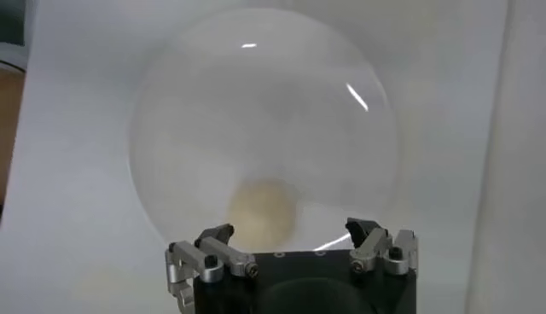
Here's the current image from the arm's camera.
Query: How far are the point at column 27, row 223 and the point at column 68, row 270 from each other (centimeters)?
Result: 6.7
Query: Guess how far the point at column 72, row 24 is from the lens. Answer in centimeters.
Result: 31.1
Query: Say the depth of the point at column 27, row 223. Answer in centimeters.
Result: 30.4
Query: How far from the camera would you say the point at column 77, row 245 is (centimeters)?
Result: 31.3
